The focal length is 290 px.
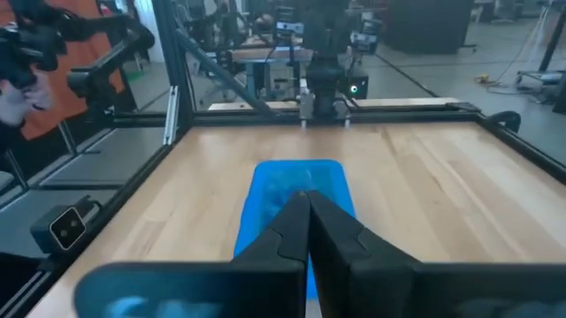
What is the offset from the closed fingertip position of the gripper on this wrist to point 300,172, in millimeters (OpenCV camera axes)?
(18, 2, 337)

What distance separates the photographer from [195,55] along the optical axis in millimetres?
684

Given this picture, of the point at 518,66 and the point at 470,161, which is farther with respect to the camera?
the point at 518,66

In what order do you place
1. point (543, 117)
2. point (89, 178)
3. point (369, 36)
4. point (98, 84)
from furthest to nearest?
1. point (543, 117)
2. point (89, 178)
3. point (98, 84)
4. point (369, 36)

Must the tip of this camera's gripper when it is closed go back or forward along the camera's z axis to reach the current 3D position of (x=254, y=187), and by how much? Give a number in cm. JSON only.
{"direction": "forward", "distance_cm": 30.7}

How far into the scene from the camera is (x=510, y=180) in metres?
0.477

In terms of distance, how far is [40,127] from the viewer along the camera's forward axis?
2.105 m

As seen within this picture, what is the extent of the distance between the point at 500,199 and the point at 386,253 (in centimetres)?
49.1

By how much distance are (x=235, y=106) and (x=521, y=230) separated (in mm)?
720

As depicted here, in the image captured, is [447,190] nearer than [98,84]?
Yes

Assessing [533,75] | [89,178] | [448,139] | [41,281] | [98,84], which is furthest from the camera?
[533,75]

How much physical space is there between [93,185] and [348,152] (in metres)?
2.090

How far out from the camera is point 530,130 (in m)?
2.484

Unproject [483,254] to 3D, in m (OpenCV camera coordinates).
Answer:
(0.246, 0.117, 0.348)

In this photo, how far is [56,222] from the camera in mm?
360

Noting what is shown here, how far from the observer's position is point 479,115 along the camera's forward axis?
2.252 ft

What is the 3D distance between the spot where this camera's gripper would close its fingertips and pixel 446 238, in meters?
0.346

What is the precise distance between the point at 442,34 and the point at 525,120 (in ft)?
8.137

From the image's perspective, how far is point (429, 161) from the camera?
54.8 cm

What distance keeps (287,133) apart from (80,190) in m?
2.003

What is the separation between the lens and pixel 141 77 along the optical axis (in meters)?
3.967

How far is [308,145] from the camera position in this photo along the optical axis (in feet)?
2.074

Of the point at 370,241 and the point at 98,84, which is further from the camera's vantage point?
the point at 98,84

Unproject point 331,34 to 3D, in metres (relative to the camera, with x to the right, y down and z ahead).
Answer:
(0.084, -0.214, 0.489)

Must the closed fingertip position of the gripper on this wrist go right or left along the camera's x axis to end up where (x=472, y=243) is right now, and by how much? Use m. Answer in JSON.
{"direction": "right", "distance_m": 0.233}

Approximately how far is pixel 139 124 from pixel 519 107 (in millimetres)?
3628

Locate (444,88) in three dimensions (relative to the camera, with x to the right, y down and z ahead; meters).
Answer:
(2.033, -0.883, 3.579)
